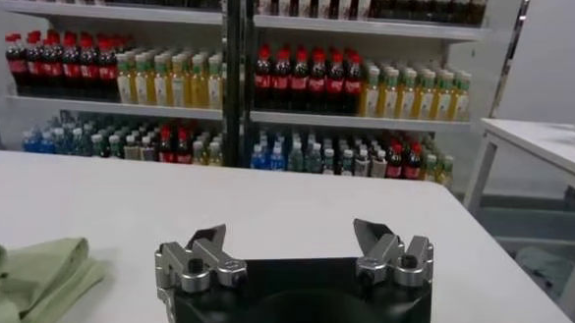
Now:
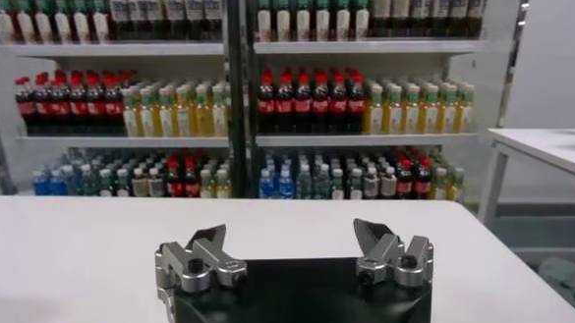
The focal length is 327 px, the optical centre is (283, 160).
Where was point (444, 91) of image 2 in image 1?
[441, 78]
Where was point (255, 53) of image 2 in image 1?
[254, 26]
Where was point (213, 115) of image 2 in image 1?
[209, 86]
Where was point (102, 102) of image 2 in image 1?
[96, 66]
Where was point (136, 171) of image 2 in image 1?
[128, 138]
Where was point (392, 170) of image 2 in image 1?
[383, 153]
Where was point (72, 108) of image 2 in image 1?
[64, 70]
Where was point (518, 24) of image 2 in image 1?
[519, 17]
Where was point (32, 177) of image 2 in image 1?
[23, 137]
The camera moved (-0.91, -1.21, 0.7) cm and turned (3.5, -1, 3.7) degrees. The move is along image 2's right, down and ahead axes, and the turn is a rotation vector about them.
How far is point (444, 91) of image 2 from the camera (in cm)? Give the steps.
Same point in image 1: (441, 78)
Lens distortion: small
With the camera's turn undone = (441, 78) rotated by (-3.5, 1, -3.7) degrees = (441, 88)
Shift in x = 441 - 444 = -3 px, too small to triangulate
Depth ≈ 125.3 cm
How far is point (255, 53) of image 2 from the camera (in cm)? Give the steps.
Same point in image 1: (254, 26)
Lens distortion: small
With the camera's turn undone = (254, 26) rotated by (-3.5, 1, -3.7) degrees = (253, 51)
Shift in x = 253 - 255 = -2 px, too small to triangulate
Depth ≈ 124.9 cm
